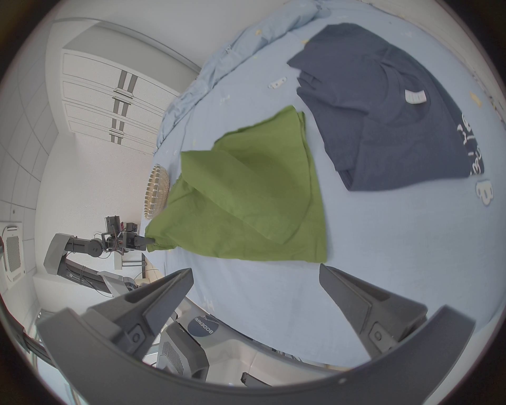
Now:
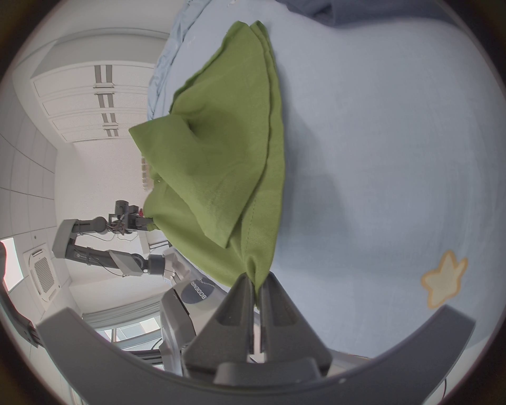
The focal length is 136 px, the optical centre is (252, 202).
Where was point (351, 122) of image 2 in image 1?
[336, 250]
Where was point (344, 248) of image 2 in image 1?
[323, 304]
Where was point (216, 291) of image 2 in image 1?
[221, 327]
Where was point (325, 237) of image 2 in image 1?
[314, 298]
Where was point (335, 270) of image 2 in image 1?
[318, 314]
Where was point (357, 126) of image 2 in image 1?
[338, 253]
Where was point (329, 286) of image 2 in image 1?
[315, 322]
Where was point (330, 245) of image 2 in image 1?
[316, 302]
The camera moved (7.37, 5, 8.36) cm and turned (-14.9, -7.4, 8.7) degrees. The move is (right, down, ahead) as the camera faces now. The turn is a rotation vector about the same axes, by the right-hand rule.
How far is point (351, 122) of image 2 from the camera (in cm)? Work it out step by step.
In image 1: (336, 250)
Lens distortion: too large to triangulate
Estimated depth ≈ 6.1 cm
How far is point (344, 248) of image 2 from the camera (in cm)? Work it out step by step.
In image 1: (323, 304)
Lens distortion: too large to triangulate
Estimated depth ≈ 7.4 cm
